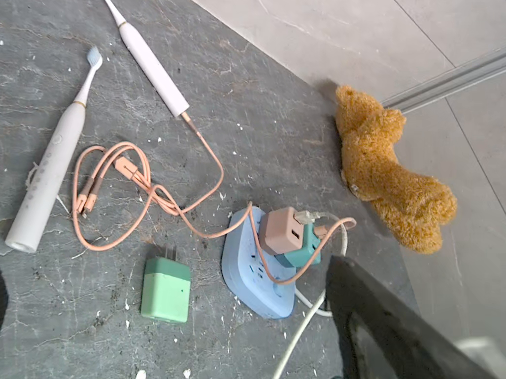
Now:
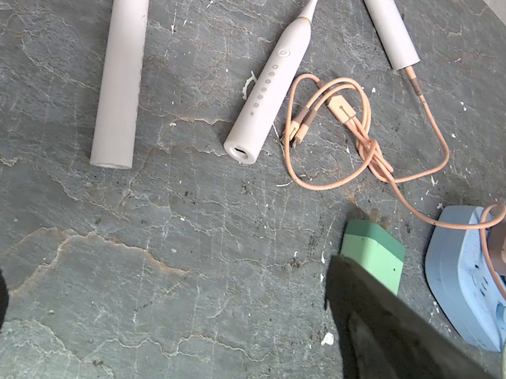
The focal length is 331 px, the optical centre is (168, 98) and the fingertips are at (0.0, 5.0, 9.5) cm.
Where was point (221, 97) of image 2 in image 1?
[2, 197]
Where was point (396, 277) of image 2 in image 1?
[186, 295]
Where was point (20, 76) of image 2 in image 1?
out of view
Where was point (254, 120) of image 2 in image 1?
[29, 212]
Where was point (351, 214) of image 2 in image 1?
[149, 254]
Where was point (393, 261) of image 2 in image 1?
[180, 284]
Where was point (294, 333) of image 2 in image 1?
out of view
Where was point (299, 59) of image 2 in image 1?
[74, 141]
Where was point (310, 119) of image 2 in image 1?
[96, 187]
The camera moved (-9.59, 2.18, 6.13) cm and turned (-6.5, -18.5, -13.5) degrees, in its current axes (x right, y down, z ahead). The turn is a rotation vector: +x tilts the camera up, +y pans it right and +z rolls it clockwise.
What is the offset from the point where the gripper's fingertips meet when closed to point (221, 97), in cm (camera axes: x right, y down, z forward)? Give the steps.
Same point in image 1: (2, 197)
Lens distortion: small
With the camera's turn undone = (2, 197) rotated by (6.5, 18.5, 13.5) degrees = (110, 125)
Parallax in x = 110 - 221 = -111 px
Pixels from centre = 110 - 168 = -58 px
Depth = (focal length * move right - pixels from centre * move ahead) / parallax = (331 * (-9.59) - (-58) * 6.13) / (-111) = (-3174.29 - (-355.54)) / (-111) = -2818.75 / (-111) = 25.4 cm
Right of the camera = (x - centre x) * depth / focal length = (221 - 168) * 25.4 / 331 = 4.1 cm
Down from the camera = (y - centre y) * depth / focal length = (97 - 98) * 25.4 / 331 = -0.1 cm
Offset = (right, down, depth) - fingertips = (4.1, -0.1, 25.4) - (0.0, 5.0, 9.5) = (4.1, -5.1, 15.9) cm
Is that point where the fingertips would close? no
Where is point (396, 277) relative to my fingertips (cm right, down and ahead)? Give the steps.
Same point in image 1: (186, 295)
Lens distortion: small
With the camera's turn undone = (186, 295) rotated by (6.5, 18.5, 13.5) degrees = (250, 266)
Parallax in x = 250 - 396 = -146 px
Pixels from centre = 250 - 168 = 82 px
Depth = (focal length * move right - pixels from centre * move ahead) / parallax = (331 * (-9.59) - 82 * 6.13) / (-146) = (-3174.29 - 502.66) / (-146) = -3676.95 / (-146) = 25.2 cm
Right of the camera ≈ 17.4 cm
Down from the camera ≈ 12.9 cm
Offset = (right, down, depth) - fingertips = (17.4, 12.9, 25.2) - (0.0, 5.0, 9.5) = (17.4, 7.9, 15.7) cm
Is that point where the fingertips would close? no
